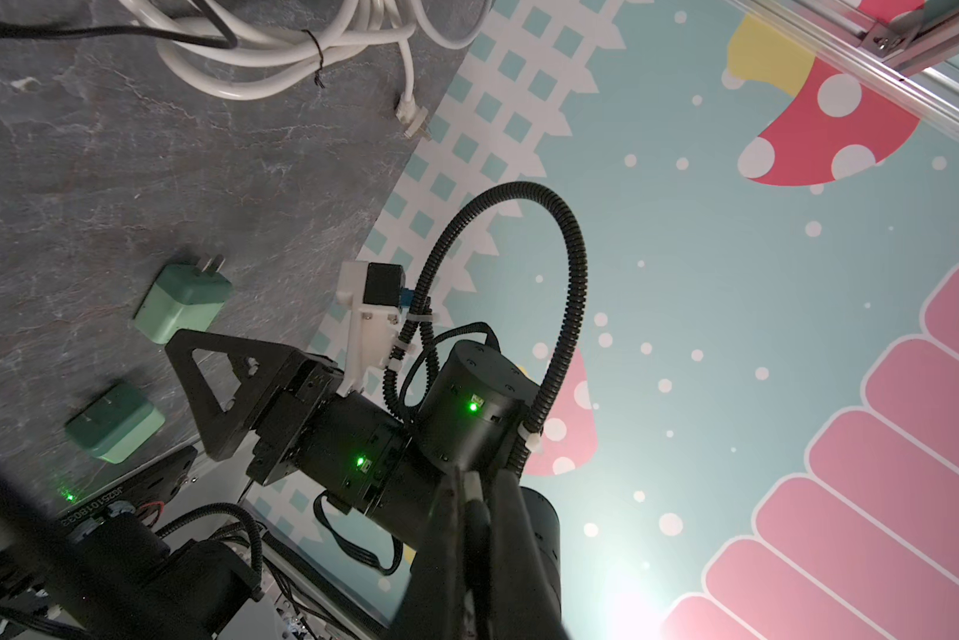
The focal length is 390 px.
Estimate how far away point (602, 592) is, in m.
0.569
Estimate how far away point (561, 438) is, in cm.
56.4
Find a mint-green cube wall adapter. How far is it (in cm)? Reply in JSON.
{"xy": [111, 427], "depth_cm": 27.0}
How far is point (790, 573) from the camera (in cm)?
52.0
